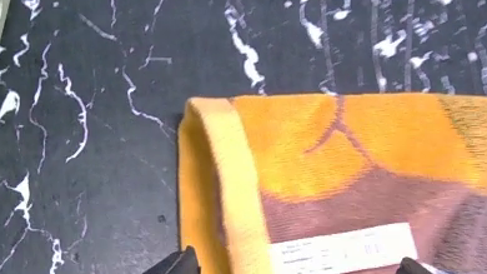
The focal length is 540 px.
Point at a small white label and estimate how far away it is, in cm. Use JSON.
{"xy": [322, 255], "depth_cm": 22.6}
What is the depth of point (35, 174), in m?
0.202
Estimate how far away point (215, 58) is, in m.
0.241
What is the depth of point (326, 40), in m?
0.266
